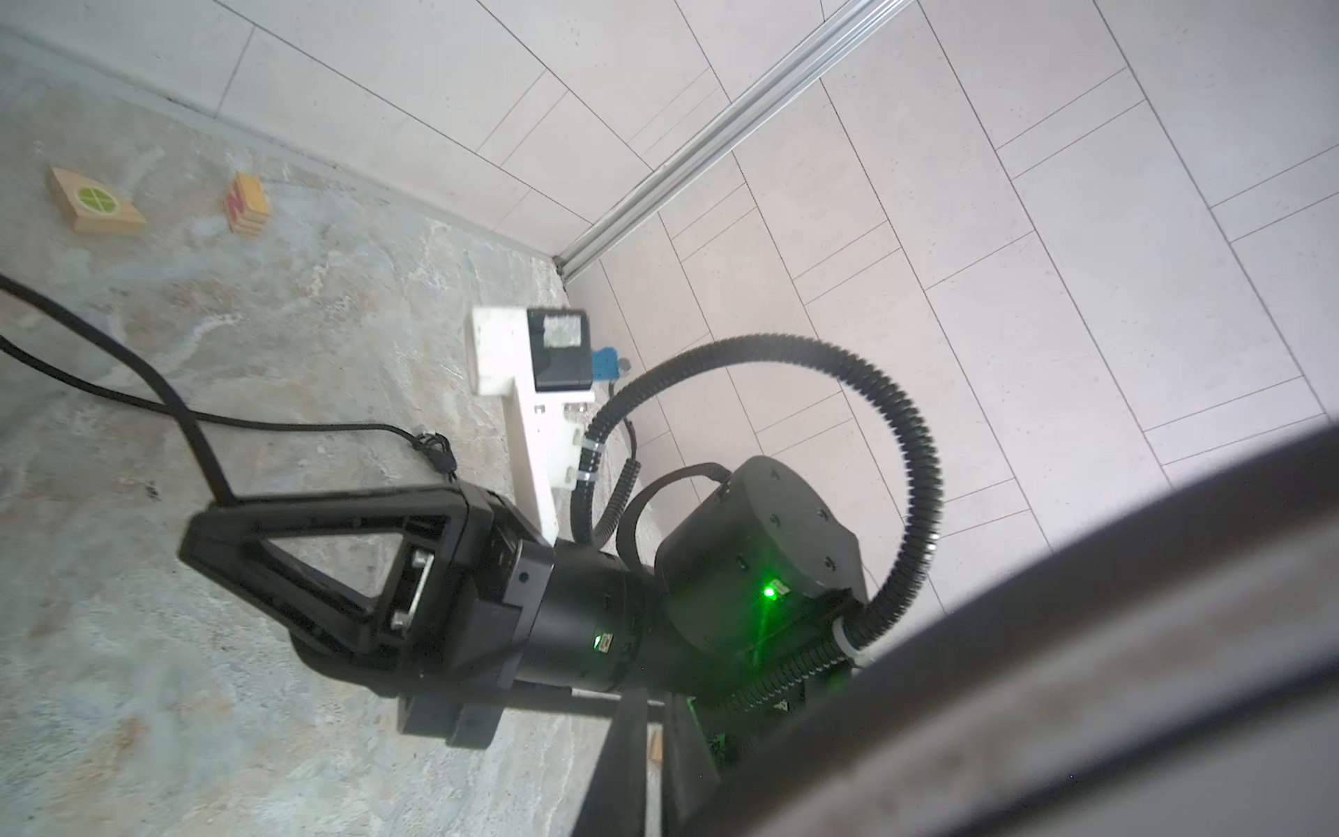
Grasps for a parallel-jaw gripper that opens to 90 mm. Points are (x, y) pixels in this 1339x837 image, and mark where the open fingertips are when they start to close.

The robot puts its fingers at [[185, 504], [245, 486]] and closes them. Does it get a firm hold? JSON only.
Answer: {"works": false, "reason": "slips"}

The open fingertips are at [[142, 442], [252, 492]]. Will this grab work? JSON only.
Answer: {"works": false, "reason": "slips"}

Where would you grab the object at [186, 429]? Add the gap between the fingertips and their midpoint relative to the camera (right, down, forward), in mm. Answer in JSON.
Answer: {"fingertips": [[156, 454], [223, 442]], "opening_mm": 31, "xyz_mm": [-272, 1, 280]}

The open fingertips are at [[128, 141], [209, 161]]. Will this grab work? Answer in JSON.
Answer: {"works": false, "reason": "misses"}

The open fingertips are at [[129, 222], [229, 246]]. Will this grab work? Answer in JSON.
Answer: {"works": false, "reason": "misses"}

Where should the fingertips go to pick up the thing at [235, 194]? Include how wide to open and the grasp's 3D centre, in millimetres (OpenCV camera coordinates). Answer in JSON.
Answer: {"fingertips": [[199, 198], [276, 226]], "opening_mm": 46, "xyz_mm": [-309, -166, 356]}

